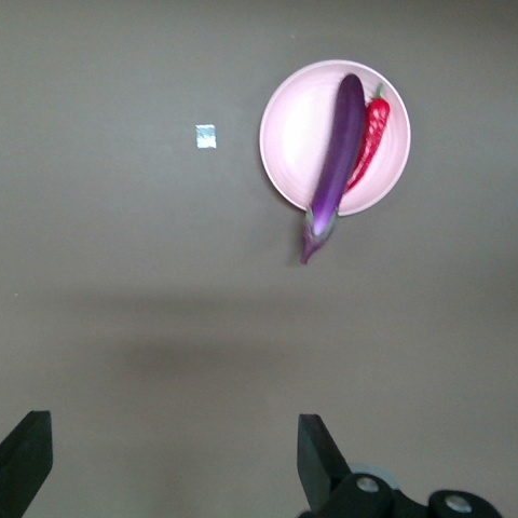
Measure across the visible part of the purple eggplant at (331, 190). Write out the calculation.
Real size ≈ 22.5 cm
Edges: (316, 251), (359, 79)
Size in pixels = sqrt((359 - 316)^2 + (251 - 79)^2) = 177 px
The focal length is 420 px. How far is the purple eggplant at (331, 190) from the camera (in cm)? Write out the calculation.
Distance = focal length * real size / size in pixels = 420 * 22.5 / 177 = 53.4 cm
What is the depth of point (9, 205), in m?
0.58
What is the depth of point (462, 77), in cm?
55.6
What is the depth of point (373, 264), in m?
0.59
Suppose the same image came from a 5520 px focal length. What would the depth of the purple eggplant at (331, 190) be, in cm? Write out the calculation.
Distance = focal length * real size / size in pixels = 5520 * 22.5 / 177 = 701.7 cm
